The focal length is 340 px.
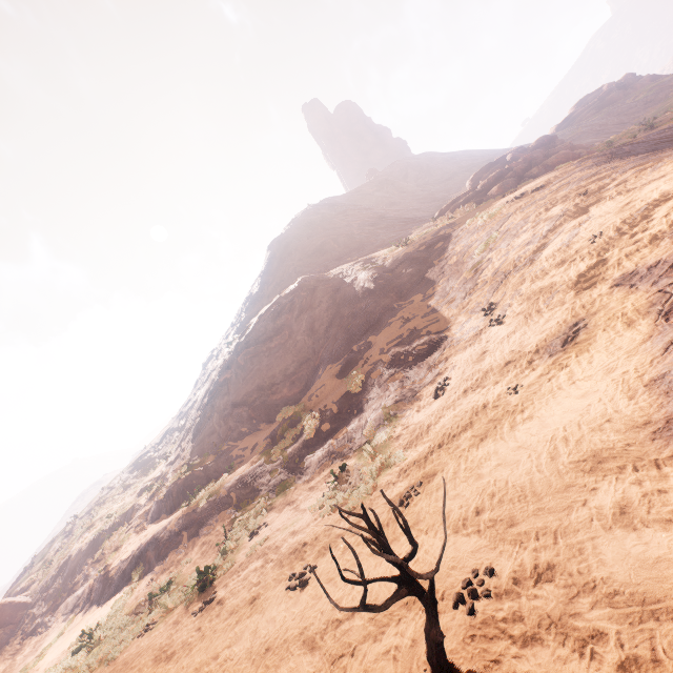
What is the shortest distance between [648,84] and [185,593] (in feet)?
245

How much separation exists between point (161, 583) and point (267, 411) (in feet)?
32.3

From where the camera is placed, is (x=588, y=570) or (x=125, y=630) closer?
(x=588, y=570)

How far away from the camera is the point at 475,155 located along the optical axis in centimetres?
7062

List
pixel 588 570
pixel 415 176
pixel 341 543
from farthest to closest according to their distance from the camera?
1. pixel 415 176
2. pixel 341 543
3. pixel 588 570

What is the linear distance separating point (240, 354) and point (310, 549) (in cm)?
1932

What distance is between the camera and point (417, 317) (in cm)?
1512

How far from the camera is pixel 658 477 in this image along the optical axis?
12.1ft

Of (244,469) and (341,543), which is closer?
(341,543)

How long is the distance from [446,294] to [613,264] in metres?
7.06

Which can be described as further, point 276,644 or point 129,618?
point 129,618

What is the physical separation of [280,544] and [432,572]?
25.6 feet

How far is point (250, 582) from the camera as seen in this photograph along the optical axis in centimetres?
852

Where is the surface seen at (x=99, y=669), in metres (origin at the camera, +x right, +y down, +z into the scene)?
(-7.01, 9.84, 9.95)

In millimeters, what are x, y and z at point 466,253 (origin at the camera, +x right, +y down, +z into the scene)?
(5991, -3808, 15523)

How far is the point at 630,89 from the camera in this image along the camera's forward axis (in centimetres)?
4759

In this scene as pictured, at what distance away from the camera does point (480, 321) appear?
1146 cm

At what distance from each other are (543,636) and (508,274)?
10.8 meters

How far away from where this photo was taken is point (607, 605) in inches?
118

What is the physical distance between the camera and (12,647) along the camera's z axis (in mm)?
21531

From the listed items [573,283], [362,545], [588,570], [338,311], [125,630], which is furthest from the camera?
[338,311]

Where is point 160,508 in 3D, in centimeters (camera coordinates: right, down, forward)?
(-1049, 1023, 2003)

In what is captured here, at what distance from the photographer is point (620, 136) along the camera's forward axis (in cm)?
2556
